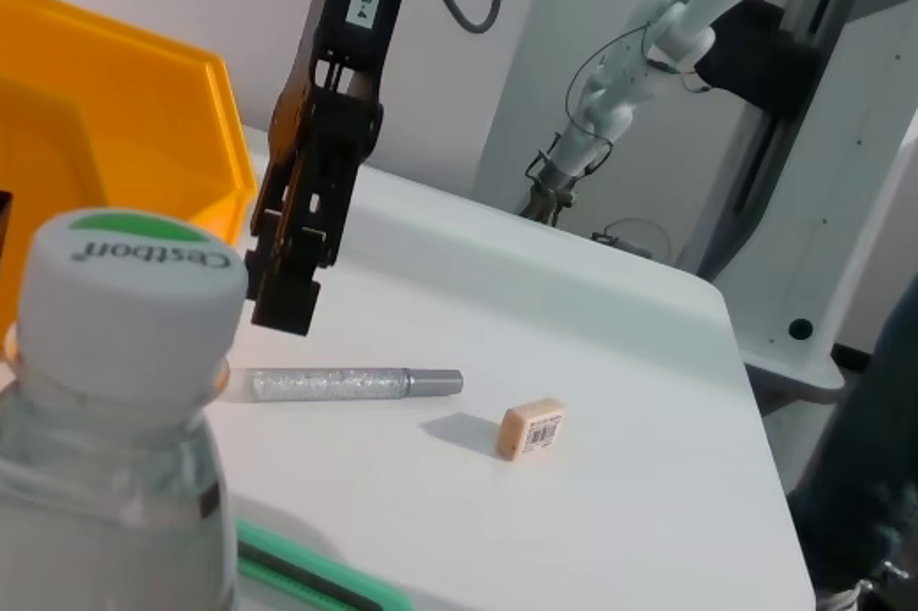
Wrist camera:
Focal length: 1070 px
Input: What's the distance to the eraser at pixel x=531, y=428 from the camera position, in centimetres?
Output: 48.3 cm.
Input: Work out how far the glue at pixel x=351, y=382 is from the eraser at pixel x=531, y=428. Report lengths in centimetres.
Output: 8.4 cm.
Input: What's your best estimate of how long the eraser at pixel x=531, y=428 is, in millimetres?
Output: 35 mm.
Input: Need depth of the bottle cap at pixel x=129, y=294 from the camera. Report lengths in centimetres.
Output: 14.6 cm.
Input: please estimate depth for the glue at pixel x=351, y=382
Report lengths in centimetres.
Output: 49.0 cm.
